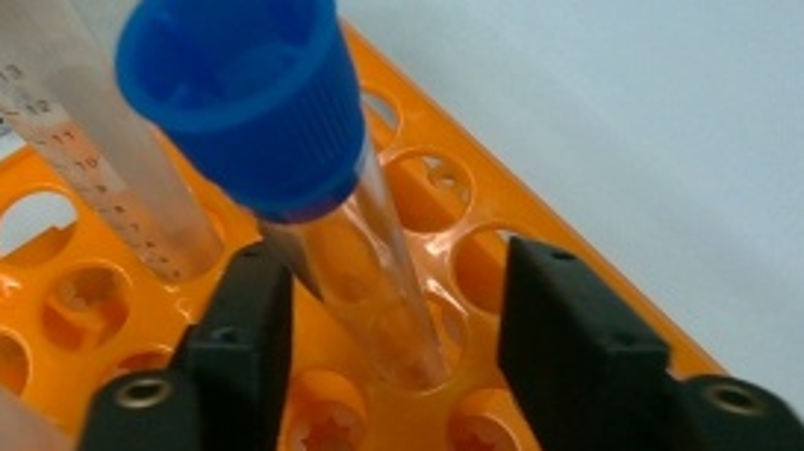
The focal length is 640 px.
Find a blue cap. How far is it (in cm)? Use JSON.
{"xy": [234, 66], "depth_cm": 5.2}
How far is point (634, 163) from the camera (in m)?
0.187
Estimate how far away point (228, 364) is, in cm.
6.6
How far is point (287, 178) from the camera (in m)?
0.050
